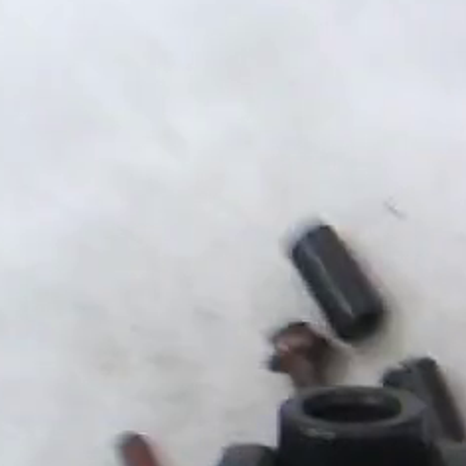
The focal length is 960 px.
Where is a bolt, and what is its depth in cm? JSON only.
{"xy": [301, 348], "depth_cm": 25.5}
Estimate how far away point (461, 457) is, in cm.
11.1
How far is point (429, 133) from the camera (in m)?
0.259
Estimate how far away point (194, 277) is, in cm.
27.5
